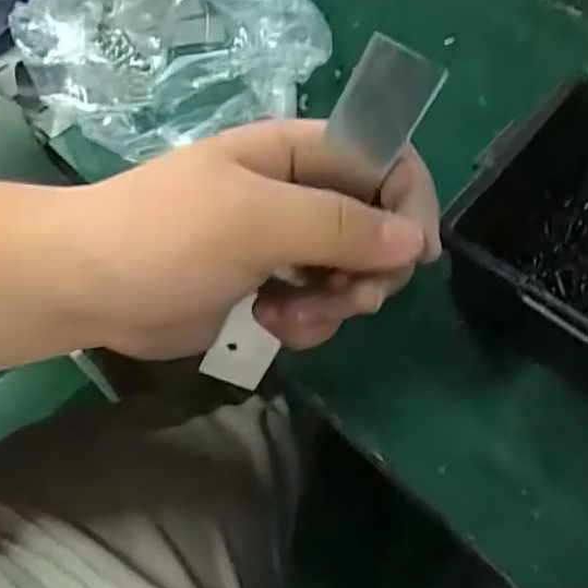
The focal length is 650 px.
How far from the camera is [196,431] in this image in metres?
0.501

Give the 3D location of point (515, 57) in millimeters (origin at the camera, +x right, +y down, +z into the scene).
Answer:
(121, -129, 359)

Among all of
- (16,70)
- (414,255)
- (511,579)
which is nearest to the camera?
(414,255)

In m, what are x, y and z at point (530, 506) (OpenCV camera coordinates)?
(0.092, 0.083, 0.257)

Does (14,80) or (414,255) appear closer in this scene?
(414,255)

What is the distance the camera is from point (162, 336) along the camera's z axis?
0.224 meters

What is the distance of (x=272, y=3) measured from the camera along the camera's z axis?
0.358m

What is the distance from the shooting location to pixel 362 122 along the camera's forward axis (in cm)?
20.5

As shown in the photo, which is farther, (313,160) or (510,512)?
(510,512)

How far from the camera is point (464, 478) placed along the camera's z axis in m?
0.264

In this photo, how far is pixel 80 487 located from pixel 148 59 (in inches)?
11.85

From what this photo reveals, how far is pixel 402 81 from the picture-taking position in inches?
7.70

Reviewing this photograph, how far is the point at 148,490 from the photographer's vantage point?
0.478m

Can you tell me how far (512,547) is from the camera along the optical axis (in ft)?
0.816

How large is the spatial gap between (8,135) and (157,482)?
0.871 ft

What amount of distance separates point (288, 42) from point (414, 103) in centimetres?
19.8

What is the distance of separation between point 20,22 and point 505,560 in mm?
353

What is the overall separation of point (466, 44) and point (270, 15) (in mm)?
114

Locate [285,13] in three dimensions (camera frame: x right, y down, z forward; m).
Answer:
(-0.005, -0.156, 0.364)

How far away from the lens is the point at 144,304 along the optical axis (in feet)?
0.675

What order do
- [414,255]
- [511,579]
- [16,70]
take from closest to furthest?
[414,255] < [511,579] < [16,70]

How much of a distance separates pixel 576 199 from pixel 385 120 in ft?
0.495

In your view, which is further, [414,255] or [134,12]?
[134,12]
